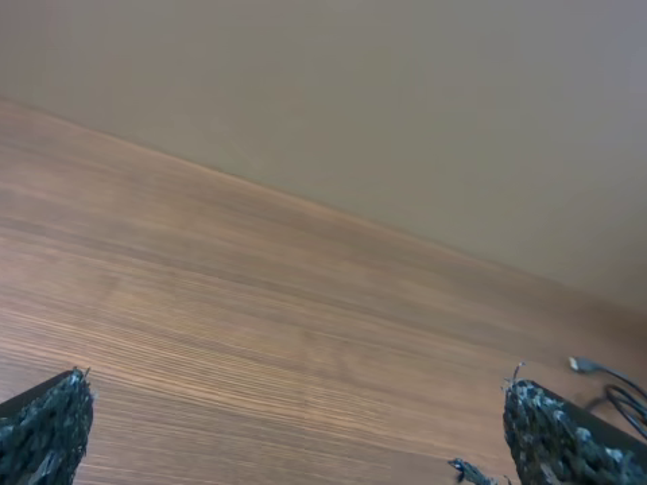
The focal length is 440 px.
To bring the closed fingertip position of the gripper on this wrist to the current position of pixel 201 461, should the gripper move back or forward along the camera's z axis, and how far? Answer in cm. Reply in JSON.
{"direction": "forward", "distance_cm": 15.5}

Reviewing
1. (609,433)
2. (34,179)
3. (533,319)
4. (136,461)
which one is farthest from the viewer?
(533,319)

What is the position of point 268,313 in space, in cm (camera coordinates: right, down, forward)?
(-4.9, 6.2, 38.6)

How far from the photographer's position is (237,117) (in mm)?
578

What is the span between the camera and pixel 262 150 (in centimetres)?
60.2

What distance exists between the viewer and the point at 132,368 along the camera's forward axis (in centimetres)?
28.3

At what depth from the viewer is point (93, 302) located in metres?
0.317

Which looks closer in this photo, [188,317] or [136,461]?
[136,461]

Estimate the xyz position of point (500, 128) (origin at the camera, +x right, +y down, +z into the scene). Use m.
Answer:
(0.242, -0.156, 0.606)

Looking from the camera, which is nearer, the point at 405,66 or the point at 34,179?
the point at 34,179

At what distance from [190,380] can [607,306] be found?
0.714 meters

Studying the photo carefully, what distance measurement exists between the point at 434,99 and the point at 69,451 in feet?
1.907

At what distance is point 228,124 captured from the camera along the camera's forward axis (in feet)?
1.907

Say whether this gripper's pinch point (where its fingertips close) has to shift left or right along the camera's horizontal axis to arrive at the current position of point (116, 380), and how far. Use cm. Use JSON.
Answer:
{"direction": "left", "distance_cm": 12.7}

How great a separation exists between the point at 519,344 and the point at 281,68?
442mm

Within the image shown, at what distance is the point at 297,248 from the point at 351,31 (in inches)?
10.78

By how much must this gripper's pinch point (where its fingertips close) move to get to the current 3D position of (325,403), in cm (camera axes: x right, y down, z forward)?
(0.6, 8.6, 23.0)

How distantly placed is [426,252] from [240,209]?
277mm

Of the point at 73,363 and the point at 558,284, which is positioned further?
the point at 558,284

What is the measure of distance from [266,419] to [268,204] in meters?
0.328

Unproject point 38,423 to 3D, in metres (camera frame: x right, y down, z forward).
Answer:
(-0.050, 0.032, 0.074)

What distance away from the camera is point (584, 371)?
52.1 centimetres

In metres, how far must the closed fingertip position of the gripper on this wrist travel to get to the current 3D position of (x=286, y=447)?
0.211

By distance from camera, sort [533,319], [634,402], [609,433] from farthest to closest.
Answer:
[533,319], [634,402], [609,433]

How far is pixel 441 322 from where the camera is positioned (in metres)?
0.487

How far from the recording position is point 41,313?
0.291 m

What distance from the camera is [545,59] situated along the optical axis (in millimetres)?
563
